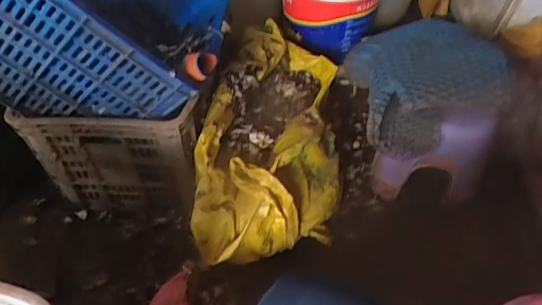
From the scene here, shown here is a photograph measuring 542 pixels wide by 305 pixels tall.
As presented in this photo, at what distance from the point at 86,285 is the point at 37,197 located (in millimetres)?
336

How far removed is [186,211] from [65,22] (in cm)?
47.2

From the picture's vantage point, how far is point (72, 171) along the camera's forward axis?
3.130 feet

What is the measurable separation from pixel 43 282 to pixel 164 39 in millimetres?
620

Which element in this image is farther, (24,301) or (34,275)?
(34,275)

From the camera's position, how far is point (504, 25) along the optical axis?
1122 millimetres

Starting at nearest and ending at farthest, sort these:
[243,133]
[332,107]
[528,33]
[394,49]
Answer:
[394,49], [243,133], [528,33], [332,107]

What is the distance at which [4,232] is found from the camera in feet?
3.374

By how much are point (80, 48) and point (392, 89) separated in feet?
1.841

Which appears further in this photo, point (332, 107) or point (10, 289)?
point (332, 107)

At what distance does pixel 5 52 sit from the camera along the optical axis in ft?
2.545

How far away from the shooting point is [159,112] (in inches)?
33.41

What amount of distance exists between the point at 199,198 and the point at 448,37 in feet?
1.855

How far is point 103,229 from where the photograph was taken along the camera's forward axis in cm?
102.1

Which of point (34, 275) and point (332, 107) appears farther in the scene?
point (332, 107)

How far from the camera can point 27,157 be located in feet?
3.458

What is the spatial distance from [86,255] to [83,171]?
0.175 meters

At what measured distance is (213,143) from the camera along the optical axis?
2.783 feet

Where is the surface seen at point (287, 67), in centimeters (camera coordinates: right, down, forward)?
(4.4, -22.3, 116.9)

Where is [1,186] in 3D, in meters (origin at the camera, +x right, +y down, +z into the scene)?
(-0.653, 0.082, 1.087)

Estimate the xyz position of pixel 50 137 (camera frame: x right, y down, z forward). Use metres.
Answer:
(-0.437, -0.029, 0.889)

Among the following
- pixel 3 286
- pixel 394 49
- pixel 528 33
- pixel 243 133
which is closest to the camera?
pixel 3 286

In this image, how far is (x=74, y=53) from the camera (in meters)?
0.761
